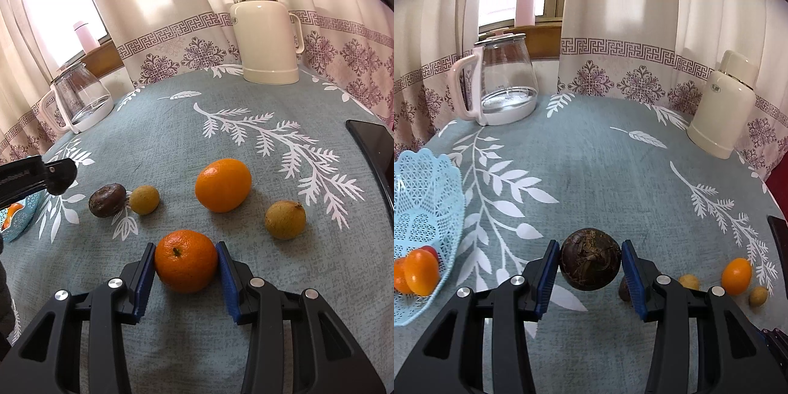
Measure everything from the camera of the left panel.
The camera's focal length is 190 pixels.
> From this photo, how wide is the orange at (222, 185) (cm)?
It measures about 4.4 cm.
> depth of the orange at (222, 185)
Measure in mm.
I'd say 127 mm.
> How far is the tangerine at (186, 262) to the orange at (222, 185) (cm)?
Close to 5.9 cm.
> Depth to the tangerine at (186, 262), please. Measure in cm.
9.6 cm.
